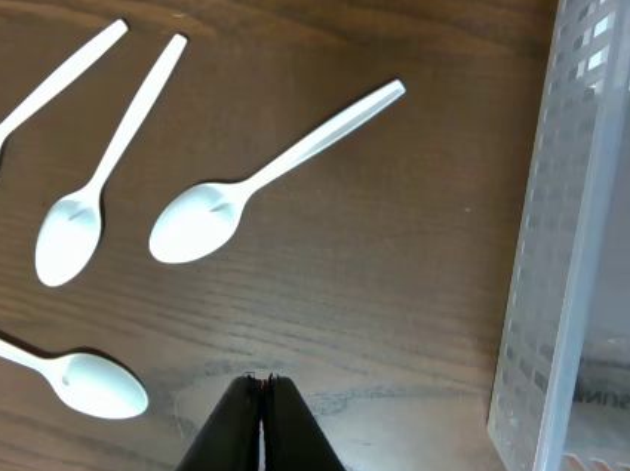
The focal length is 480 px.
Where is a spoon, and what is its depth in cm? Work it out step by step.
Position in the image: (197, 222)
Opposite edges: (153, 255), (368, 94)
Size in pixels = √((368 − 153)² + (255 − 94)²) = 269 px
Real size ≈ 15.2 cm
Depth = focal length × real size / size in pixels = 480 × 15.2 / 269 = 27.1 cm
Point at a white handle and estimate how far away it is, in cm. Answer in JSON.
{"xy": [98, 45], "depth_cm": 28.2}
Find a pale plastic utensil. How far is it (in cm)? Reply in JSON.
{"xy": [98, 388], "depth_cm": 29.2}
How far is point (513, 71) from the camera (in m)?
0.252
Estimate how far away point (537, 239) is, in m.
0.232
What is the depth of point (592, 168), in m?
0.171
